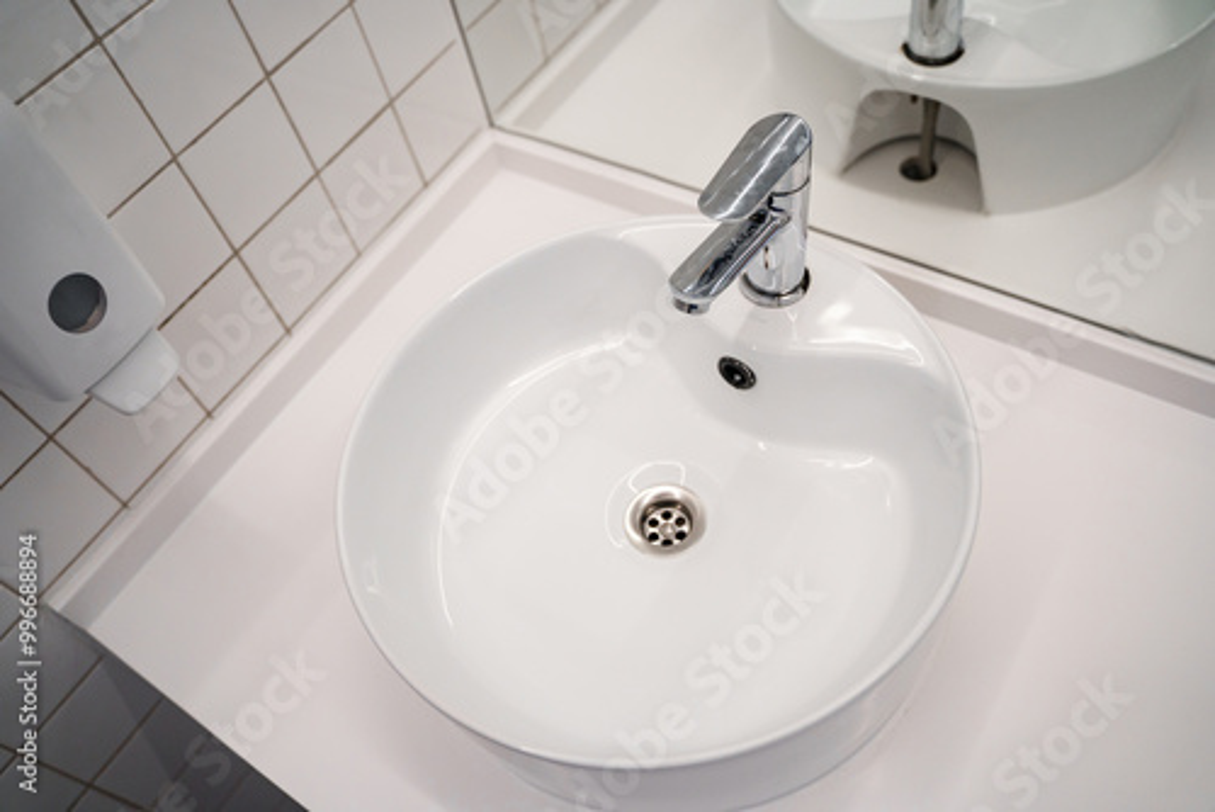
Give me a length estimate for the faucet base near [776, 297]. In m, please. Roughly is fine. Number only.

0.04

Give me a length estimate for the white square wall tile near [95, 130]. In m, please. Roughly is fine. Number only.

0.09

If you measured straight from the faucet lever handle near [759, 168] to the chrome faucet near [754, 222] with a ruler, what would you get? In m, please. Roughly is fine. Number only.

0.05

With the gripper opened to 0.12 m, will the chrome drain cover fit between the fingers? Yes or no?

Yes.

